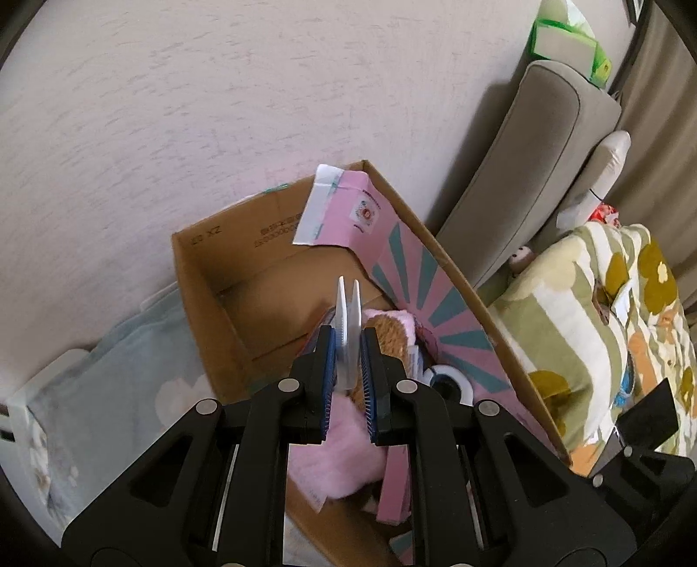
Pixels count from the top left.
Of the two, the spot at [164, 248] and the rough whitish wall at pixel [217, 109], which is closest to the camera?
From the camera's viewpoint, the closer of the spot at [164, 248] and the rough whitish wall at pixel [217, 109] is the rough whitish wall at pixel [217, 109].
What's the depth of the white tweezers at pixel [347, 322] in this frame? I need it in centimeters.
The z-distance from the camera to the white tweezers at pixel [347, 322] is 13.5 cm.
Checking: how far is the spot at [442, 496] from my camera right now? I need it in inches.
Along the camera's viewing axis, the spot at [442, 496] is 1.6 in out.
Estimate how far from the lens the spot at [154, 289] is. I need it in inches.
Measured from the camera, the spot at [154, 289] is 8.1 in away.
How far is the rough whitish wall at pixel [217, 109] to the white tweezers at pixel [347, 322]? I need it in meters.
The segment joining the rough whitish wall at pixel [217, 109] and the white tweezers at pixel [347, 322] has a length of 0.148 m.
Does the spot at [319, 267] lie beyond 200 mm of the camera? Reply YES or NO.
YES
